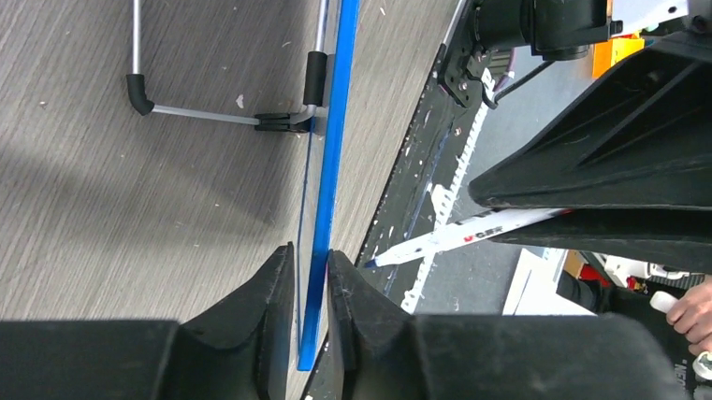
Give the horizontal offset in the image from the fingertips to the marker at (x=495, y=221). 7.2 centimeters to the right to line up with the marker at (x=495, y=221).
If the hand keeps moving straight where it points, how far until the fingertips are level with the marker at (x=495, y=221)? 1.2 centimeters ahead.
